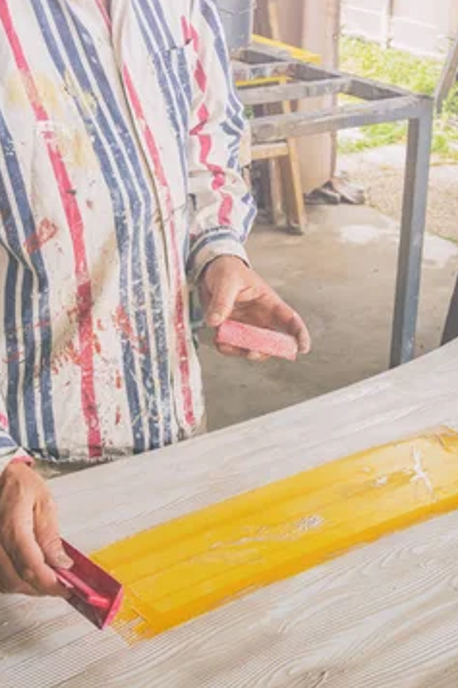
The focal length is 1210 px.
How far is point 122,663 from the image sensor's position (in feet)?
4.51

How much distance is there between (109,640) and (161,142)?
0.70 m

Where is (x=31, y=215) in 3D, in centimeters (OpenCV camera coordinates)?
(-26, -17, 159)

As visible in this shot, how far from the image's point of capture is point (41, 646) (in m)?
1.39

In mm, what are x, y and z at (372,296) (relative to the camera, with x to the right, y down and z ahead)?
(562, -187, 4802)

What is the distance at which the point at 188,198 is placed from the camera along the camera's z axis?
1.82m

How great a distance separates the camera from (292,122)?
322 cm

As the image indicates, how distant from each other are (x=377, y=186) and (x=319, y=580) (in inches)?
187

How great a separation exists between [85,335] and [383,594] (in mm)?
549

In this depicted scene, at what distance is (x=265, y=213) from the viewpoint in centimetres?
563

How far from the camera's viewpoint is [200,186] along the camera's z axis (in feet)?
6.23

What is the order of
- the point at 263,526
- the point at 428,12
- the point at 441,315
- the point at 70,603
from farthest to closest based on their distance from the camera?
the point at 428,12
the point at 441,315
the point at 263,526
the point at 70,603

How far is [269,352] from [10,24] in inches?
22.4

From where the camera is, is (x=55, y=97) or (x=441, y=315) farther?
(x=441, y=315)

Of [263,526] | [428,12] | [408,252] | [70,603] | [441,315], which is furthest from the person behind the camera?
[428,12]

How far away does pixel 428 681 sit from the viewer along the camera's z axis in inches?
53.8

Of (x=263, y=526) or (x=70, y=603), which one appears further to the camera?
(x=263, y=526)

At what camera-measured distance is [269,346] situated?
67.6 inches

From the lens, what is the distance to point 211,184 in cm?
190

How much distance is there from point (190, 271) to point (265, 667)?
0.69m

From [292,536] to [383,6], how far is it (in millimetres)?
6632

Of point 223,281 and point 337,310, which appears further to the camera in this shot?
point 337,310

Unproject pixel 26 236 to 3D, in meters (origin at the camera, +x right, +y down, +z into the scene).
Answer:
(-0.27, -0.14, 1.59)
